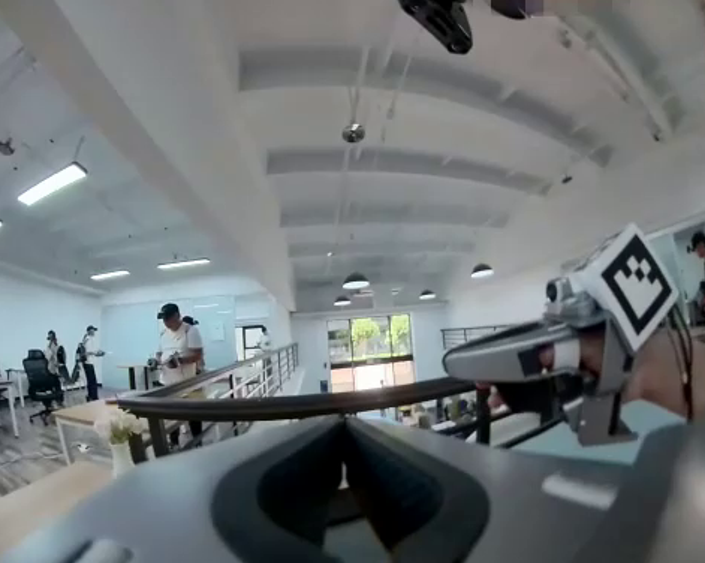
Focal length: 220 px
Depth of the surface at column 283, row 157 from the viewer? approx. 3135 mm
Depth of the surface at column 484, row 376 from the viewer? approx. 156 mm
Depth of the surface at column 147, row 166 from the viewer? approx. 868 mm
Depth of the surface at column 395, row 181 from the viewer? approx. 4037 mm
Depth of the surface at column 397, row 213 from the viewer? approx. 4994 mm
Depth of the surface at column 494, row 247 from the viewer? approx. 5851 mm
